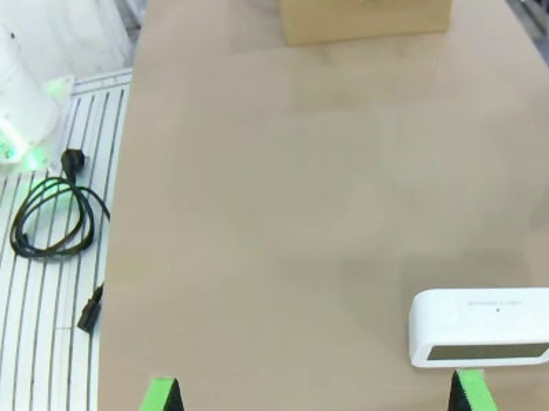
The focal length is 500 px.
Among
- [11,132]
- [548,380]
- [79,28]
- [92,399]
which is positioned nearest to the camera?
[548,380]

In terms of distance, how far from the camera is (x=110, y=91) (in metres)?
0.90

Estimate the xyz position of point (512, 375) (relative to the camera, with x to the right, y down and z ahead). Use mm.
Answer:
(219, 156, 408)

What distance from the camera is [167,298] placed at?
1.639 feet

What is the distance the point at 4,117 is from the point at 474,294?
762mm

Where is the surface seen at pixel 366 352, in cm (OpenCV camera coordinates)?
(8.4, 13.5, 44.2)

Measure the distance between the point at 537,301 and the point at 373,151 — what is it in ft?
0.87

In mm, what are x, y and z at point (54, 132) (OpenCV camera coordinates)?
(-398, -136, 844)

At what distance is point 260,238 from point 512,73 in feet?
1.37

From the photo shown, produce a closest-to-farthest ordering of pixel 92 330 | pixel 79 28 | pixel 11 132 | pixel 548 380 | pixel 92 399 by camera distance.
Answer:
pixel 548 380 < pixel 92 399 < pixel 92 330 < pixel 11 132 < pixel 79 28

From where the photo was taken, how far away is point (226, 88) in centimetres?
66.3

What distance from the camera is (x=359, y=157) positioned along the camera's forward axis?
570 millimetres

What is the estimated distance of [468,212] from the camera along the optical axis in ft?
1.68

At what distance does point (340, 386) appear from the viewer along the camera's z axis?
42.7 cm

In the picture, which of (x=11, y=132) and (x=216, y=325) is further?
(x=11, y=132)

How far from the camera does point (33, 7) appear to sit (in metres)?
1.70

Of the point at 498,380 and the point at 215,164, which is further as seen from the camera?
the point at 215,164

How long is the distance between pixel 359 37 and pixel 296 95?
147 mm

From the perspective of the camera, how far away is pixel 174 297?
49.9cm

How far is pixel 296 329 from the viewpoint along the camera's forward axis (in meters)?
0.47

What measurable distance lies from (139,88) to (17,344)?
0.40 metres

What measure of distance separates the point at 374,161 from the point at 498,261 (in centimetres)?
18.0

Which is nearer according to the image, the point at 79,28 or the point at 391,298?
the point at 391,298
